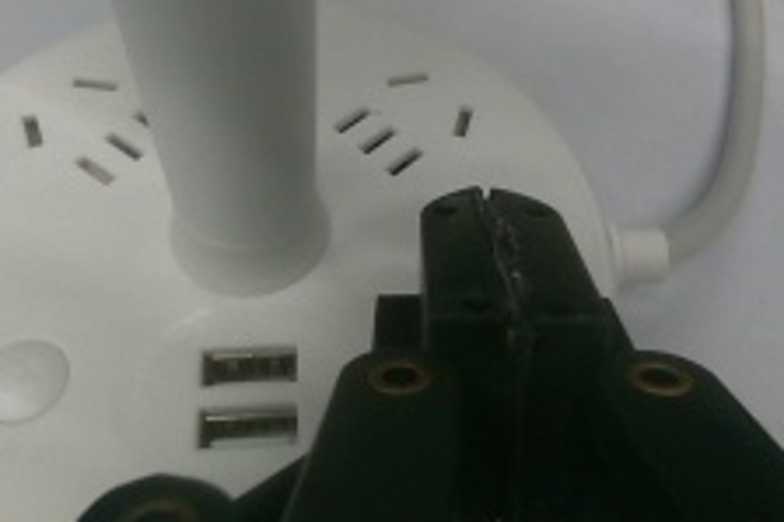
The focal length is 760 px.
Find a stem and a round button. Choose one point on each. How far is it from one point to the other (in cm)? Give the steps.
Stem: pixel (201, 12), depth ≈ 7.4 cm
Round button: pixel (19, 380), depth ≈ 10.2 cm
Gap in the image plane ≈ 5.3 cm
Depth gap = 10.2 - 7.4 = 2.8 cm
Straight-line distance = √(gap in the image plane² + depth gap²) = √(5.3² + 2.8²) = 6.0 cm
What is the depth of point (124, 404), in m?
0.10
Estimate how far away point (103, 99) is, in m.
0.13
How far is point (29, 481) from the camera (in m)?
0.10
